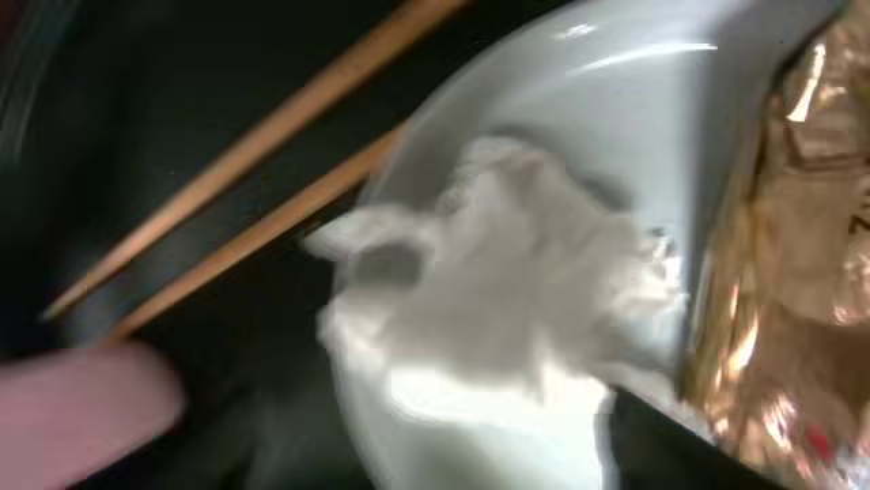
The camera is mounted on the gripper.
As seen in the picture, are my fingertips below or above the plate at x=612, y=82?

below

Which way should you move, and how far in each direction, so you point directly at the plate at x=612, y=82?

4.7 centimeters to the right / 6.2 centimeters up

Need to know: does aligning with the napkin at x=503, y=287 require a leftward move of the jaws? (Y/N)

N

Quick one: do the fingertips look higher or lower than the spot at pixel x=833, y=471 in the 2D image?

higher

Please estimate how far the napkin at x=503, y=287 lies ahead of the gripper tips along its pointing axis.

approximately 4.8 centimeters

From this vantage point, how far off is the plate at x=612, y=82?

approximately 11.4 centimeters

